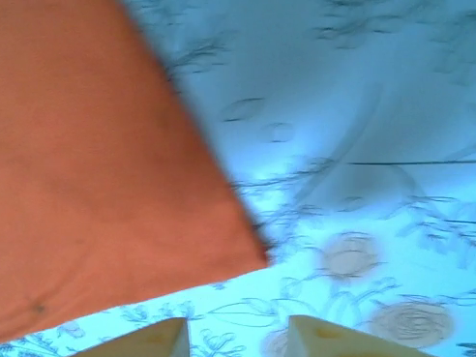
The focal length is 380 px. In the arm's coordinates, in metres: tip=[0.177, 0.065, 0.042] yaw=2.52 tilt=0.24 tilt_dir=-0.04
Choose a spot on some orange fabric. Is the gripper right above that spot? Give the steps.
Orange fabric: pixel (77, 198)
Spot straight below the gripper: (258, 242)
Error right in the image: about -0.061 m
Error up in the image: about 0.011 m
Image right, in the arm's axes = (cos(yaw), sin(yaw)) = (cos(2.52), sin(2.52)) = (-0.813, 0.582)
Image up, in the arm's axes = (-sin(yaw), cos(yaw)) = (-0.582, -0.813)
Move = error right * image right + error up * image up = -0.061 * (-0.813, 0.582) + 0.011 * (-0.582, -0.813) = (0.043, -0.044) m
Goal = tip + move = (0.177, 0.065) + (0.043, -0.044) = (0.220, 0.021) m
Distance to move = sqrt(0.043^2 + (-0.044)^2) = 0.062 m
Lined up (within 0.02 m)? 0.062 >= 0.02, so no
